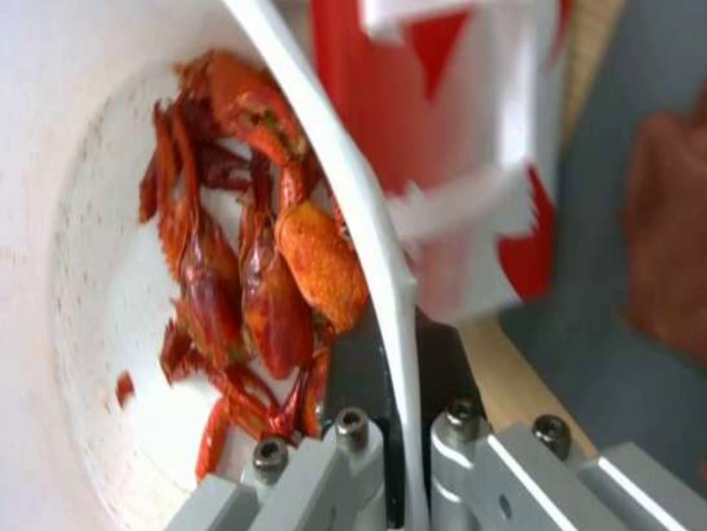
> Estimate the distance between the camera and the spot at (422, 110). [cm] Digits only.
33.1
> Can you tell how far the spot at (665, 54) is from the camera, in cm? Digits only.
37.5
> In this picture, how far from the camera is the spot at (110, 304), in cm? Digits only.
21.2
> Please tell me the depth of the spot at (93, 259) as seen from the camera. [cm] Digits only.
20.8
> The spot at (404, 34) closer than 70 cm to the lens?
Yes.
